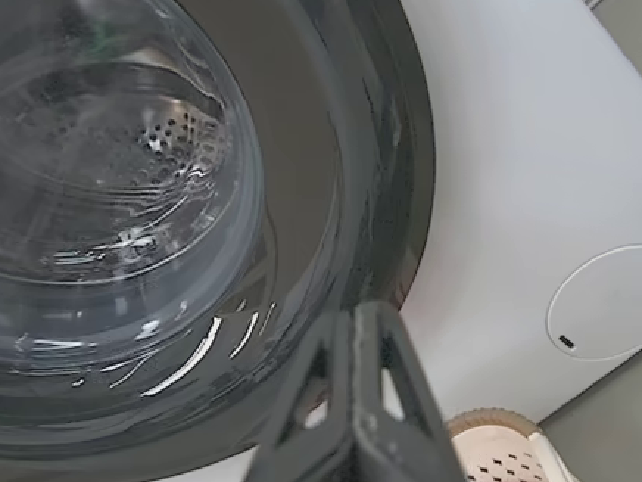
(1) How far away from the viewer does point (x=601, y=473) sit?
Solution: approximately 563mm
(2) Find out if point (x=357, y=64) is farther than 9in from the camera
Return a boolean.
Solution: true
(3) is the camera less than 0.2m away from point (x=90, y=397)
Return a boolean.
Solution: false
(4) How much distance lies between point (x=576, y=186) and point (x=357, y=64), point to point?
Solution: approximately 196mm
